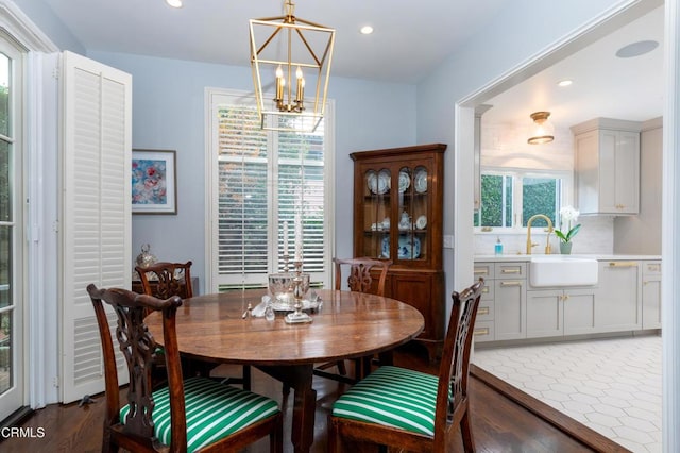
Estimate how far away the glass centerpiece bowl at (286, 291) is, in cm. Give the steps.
Endpoints: (267, 287), (309, 287)
True size ≈ 21.8 cm
Size in the image = 309 − 267 = 42 px
Focal length ≈ 350 px
Distance from the camera = focal length × true size ÷ size in the image = 350 × 21.8 ÷ 42 = 181.7 cm
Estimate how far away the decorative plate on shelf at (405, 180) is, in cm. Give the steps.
Endpoints: (403, 170), (403, 193)
True size ≈ 21.5 cm
Size in the image = 193 − 170 = 23 px
Distance from the camera = focal length × true size ÷ size in the image = 350 × 21.5 ÷ 23 = 327.2 cm
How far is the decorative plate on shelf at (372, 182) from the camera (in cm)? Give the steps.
Endpoints: (373, 170), (371, 193)
True size ≈ 22.7 cm
Size in the image = √((373 − 371)² + (193 − 170)²) = 23 px
Distance from the camera = focal length × true size ÷ size in the image = 350 × 22.7 ÷ 23 = 345.4 cm
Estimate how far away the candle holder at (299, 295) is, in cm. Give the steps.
Endpoints: (296, 259), (307, 323)
True size ≈ 32.6 cm
Size in the image = √((307 − 296)² + (323 − 259)²) = 65 px
Distance from the camera = focal length × true size ÷ size in the image = 350 × 32.6 ÷ 65 = 175.5 cm
